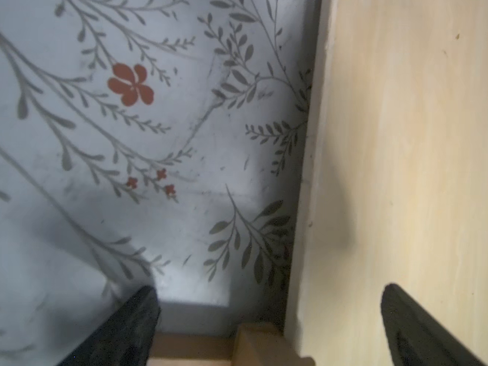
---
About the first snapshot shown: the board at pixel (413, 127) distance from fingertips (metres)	0.11
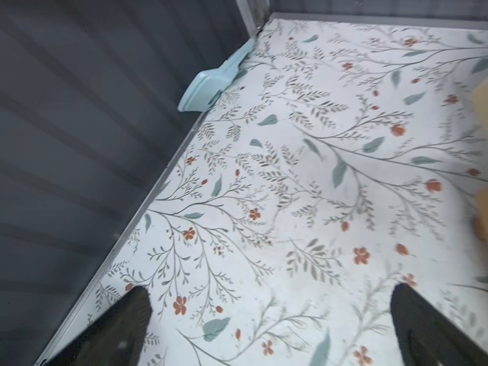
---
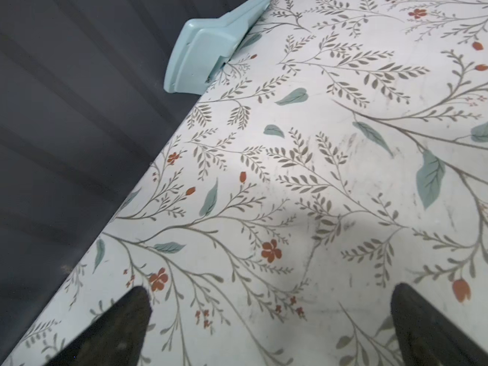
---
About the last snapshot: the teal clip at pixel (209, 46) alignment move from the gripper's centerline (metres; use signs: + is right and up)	-0.06, +0.07
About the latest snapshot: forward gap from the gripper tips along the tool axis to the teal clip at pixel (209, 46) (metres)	0.22
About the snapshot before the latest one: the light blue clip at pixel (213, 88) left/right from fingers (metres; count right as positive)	-0.09
